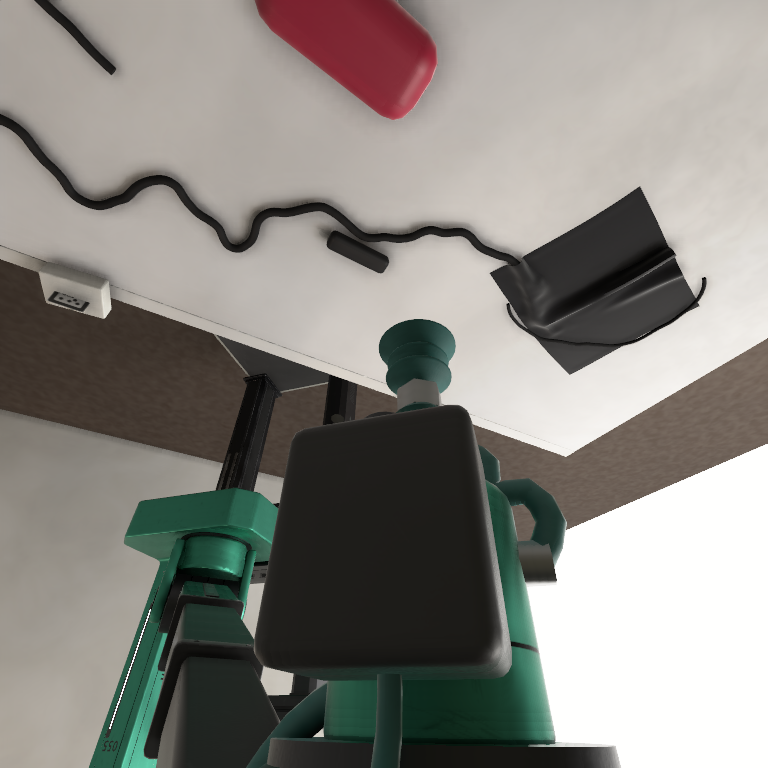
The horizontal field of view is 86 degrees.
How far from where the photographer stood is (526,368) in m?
0.847

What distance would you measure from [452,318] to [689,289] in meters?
0.395

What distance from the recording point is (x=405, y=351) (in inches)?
4.86

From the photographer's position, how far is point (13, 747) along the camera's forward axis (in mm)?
1596

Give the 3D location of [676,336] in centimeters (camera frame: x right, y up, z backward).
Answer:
(54.9, 8.9, -77.5)

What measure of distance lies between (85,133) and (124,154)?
4.5 cm

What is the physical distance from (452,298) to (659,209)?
1.046 feet

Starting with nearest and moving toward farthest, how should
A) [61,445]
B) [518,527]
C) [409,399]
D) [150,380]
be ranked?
1. [409,399]
2. [150,380]
3. [61,445]
4. [518,527]

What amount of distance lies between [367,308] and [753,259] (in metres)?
0.620

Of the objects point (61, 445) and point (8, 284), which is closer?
point (8, 284)

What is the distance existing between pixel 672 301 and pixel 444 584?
842mm

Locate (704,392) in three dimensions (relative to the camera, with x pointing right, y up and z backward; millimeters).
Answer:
(1587, -42, -2044)

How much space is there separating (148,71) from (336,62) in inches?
9.13

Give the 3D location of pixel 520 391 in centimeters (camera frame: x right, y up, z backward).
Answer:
(29.9, -1.6, -90.3)

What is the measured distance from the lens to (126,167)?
556 mm

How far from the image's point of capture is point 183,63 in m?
0.469

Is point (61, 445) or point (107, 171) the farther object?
point (61, 445)

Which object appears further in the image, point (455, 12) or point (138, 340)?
point (138, 340)

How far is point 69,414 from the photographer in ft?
7.399

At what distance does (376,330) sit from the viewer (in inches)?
30.44

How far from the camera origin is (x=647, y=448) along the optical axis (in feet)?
8.007

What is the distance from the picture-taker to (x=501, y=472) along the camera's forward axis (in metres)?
2.682

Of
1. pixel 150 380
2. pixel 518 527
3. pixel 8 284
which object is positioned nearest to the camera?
pixel 8 284
